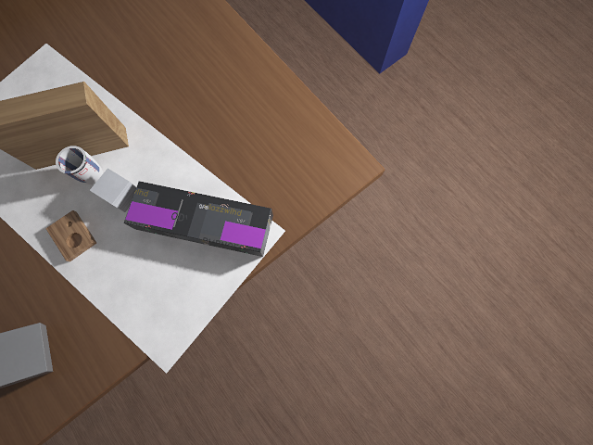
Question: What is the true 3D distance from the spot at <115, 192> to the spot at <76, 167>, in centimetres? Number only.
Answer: 10.2

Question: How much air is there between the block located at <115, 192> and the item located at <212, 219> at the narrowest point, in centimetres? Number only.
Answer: 1.1

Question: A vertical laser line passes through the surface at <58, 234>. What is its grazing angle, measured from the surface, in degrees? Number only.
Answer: 90

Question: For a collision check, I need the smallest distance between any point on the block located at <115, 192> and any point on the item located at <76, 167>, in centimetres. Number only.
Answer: 2.4

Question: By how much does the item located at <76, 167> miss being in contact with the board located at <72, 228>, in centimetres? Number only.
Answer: 4.7

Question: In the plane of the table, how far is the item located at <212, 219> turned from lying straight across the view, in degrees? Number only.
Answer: 12

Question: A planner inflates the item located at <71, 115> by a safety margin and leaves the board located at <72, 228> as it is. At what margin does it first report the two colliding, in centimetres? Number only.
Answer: 9.3

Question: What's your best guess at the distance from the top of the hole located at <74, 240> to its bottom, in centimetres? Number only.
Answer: 0.7

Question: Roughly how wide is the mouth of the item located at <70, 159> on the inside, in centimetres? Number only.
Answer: 3.8

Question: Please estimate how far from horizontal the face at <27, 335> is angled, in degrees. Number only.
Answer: 24

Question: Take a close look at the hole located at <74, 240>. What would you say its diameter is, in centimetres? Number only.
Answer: 2.4

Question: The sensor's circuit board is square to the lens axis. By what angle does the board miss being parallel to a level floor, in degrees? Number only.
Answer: 15

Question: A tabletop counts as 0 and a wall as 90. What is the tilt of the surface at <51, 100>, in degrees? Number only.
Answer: 0

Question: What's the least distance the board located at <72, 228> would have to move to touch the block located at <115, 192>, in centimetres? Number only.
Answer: 4.6

